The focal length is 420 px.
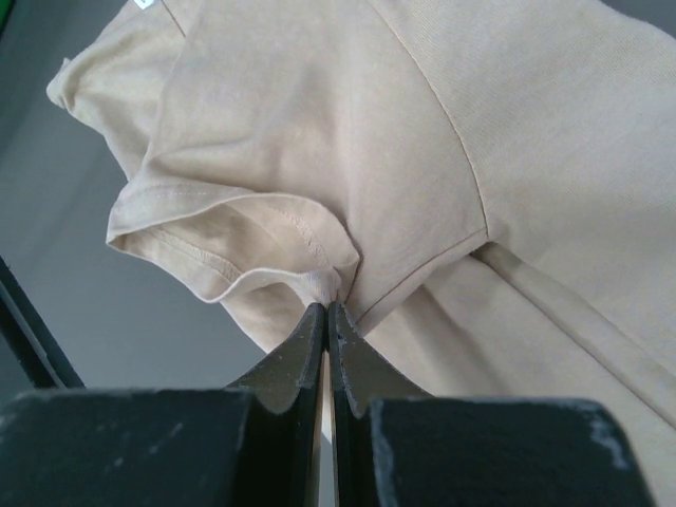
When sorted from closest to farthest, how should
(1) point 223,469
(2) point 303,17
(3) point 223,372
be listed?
(1) point 223,469, (2) point 303,17, (3) point 223,372

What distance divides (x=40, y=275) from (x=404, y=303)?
27.3 cm

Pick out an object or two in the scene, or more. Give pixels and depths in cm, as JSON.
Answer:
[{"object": "sleeve", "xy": [212, 238], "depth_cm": 20.1}]

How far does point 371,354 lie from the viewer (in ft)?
0.33

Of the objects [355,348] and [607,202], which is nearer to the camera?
[355,348]

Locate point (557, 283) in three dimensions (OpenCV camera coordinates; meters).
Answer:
(0.087, 0.011, 0.163)

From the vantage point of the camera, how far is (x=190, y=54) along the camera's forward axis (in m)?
0.22

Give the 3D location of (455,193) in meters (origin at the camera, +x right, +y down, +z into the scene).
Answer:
(0.047, -0.025, 0.166)

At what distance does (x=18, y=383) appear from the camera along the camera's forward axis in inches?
12.06

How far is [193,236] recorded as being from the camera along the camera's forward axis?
0.664 ft

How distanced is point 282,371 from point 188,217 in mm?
135

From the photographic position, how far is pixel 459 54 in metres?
0.17

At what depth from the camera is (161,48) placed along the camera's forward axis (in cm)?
23.8

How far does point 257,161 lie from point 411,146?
75 millimetres

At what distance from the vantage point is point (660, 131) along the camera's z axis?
14.4 cm

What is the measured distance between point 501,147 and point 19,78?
14.05 inches

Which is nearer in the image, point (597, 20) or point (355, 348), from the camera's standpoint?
point (355, 348)

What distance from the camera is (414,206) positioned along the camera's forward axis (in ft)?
0.56
